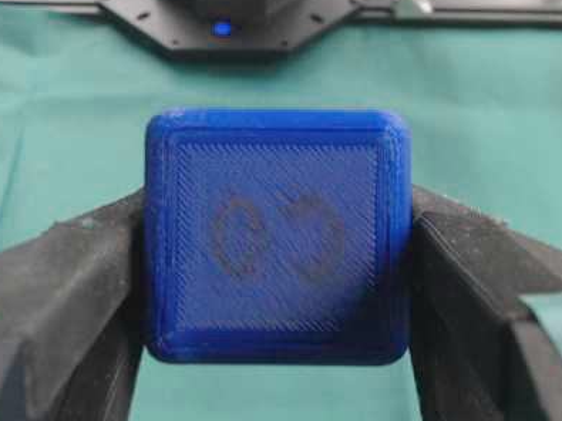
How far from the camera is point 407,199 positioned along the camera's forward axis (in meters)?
0.153

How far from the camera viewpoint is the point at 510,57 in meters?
0.668

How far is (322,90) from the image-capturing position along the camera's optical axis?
635mm

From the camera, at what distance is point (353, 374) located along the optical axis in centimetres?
48.9

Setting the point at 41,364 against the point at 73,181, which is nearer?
the point at 41,364

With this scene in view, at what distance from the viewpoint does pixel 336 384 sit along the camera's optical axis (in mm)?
484

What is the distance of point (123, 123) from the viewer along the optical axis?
1.977ft

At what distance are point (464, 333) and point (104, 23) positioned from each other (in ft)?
1.929

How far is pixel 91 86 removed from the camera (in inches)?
24.57

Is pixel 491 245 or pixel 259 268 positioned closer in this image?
pixel 491 245

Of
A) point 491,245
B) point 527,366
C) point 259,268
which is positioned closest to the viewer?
point 527,366

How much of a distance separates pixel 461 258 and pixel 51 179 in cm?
47.6

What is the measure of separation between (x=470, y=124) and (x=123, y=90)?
0.788ft

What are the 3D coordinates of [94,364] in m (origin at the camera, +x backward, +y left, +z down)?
(-0.137, 0.028, 0.023)

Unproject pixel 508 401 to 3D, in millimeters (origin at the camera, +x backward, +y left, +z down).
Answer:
(-104, -26, 22)

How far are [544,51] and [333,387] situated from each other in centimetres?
33.1

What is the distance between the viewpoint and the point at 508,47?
0.675m

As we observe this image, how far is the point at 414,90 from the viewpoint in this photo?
64.1 cm

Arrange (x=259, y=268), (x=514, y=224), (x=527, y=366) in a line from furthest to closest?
(x=514, y=224) > (x=259, y=268) > (x=527, y=366)

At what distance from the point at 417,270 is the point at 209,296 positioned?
1.41 inches

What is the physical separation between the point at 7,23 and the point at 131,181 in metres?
0.180

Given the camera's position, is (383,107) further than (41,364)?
Yes

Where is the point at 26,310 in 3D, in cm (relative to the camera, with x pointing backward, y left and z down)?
(-10.2, 2.9, 1.1)
